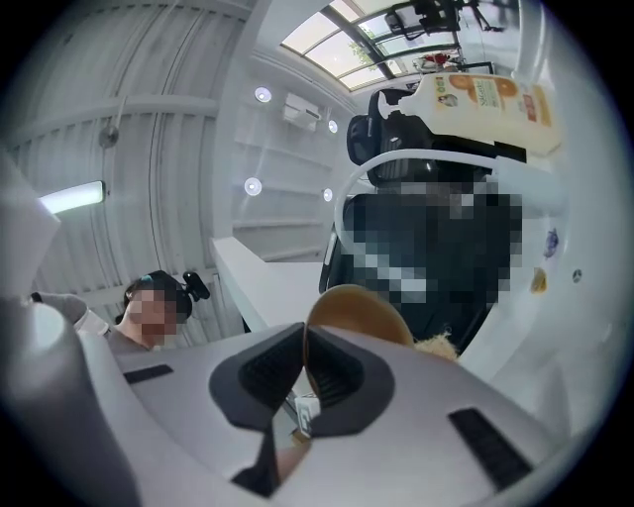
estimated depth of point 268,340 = 7.9 centimetres
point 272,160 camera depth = 379.7 centimetres
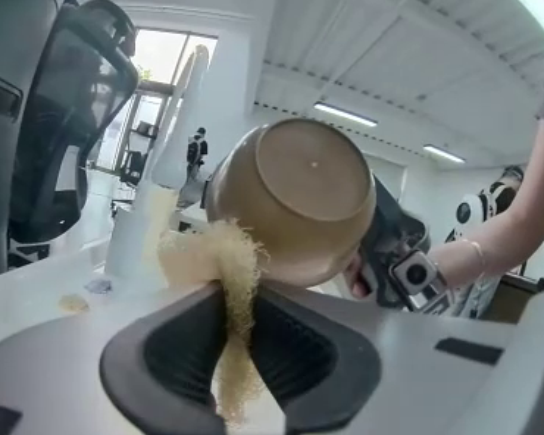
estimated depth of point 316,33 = 198.3 centimetres
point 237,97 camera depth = 396.3 centimetres
